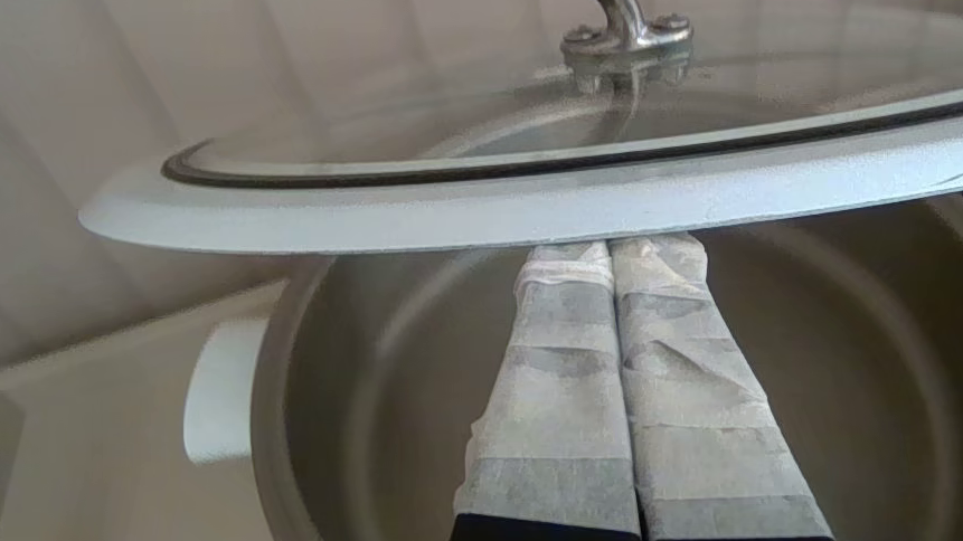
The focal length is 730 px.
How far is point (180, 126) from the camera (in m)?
0.45
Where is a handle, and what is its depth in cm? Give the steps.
Pixel: (220, 385)
Opposite edges: (213, 461), (231, 321)
Apparent span = sqrt((231 - 213)**2 + (461 - 321)**2) = 141 px
Real span ~ 6.6 cm
Depth = focal length * real span / apparent span = 730 * 6.6 / 141 = 34.2 cm
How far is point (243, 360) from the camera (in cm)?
33.6
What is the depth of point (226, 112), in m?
0.46
